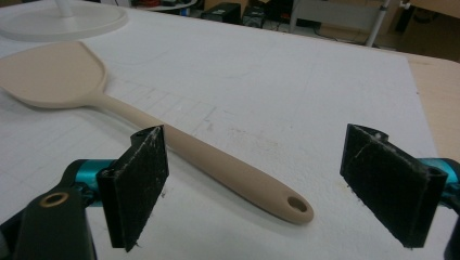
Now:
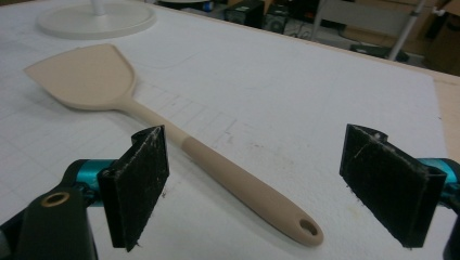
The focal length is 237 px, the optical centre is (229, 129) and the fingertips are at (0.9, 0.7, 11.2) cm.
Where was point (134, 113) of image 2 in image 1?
[107, 108]
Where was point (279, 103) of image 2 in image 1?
[259, 89]
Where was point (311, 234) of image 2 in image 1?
[301, 211]
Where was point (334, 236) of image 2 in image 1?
[325, 211]
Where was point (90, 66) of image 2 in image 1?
[56, 64]
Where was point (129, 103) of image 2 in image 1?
[101, 99]
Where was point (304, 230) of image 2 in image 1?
[293, 207]
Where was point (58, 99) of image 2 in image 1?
[20, 99]
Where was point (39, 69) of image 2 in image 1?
out of view
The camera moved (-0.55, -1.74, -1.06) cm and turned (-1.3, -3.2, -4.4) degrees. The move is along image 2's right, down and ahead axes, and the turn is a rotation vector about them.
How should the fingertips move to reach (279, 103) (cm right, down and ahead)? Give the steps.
Same point in image 1: (259, 89)
Lens distortion: small
With the camera's turn undone = (259, 89) rotated by (1.3, 3.2, 4.4) degrees = (276, 86)
Disparity in y = 86 - 103 = -17 px
Pixels from centre = 86 - 129 = -43 px
Depth = (focal length · move down - pixels from centre · move ahead) / disparity = (237 · (-1.74) - (-43) · (-1.06)) / (-17) = (-412.38 - 45.58) / (-17) = -457.96 / (-17) = 26.9 cm
Right of the camera = (x - centre x) · depth / focal length = (279 - 229) · 26.9 / 237 = 5.7 cm
Down from the camera = (y - centre y) · depth / focal length = (103 - 129) · 26.9 / 237 = -3.0 cm
From the fingertips = (right, down, depth) - fingertips = (5.7, -3.0, 26.9) - (0.9, 0.7, 11.2) = (4.8, -3.7, 15.7) cm
Between the fingers? no
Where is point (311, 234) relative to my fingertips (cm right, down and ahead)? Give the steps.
Same point in image 1: (301, 211)
Lens distortion: small
With the camera's turn undone = (301, 211) rotated by (1.3, 3.2, 4.4) degrees = (309, 212)
Disparity in y = 212 - 234 = -22 px
Pixels from centre = 212 - 129 = 83 px
Depth = (focal length · move down - pixels from centre · move ahead) / disparity = (237 · (-1.74) - 83 · (-1.06)) / (-22) = (-412.38 - (-87.98)) / (-22) = -324.4 / (-22) = 14.7 cm
Right of the camera = (x - centre x) · depth / focal length = (311 - 229) · 14.7 / 237 = 5.1 cm
Down from the camera = (y - centre y) · depth / focal length = (234 - 129) · 14.7 / 237 = 6.5 cm
From the fingertips = (right, down, depth) - fingertips = (5.1, 6.5, 14.7) - (0.9, 0.7, 11.2) = (4.2, 5.8, 3.5) cm
Between the fingers? no
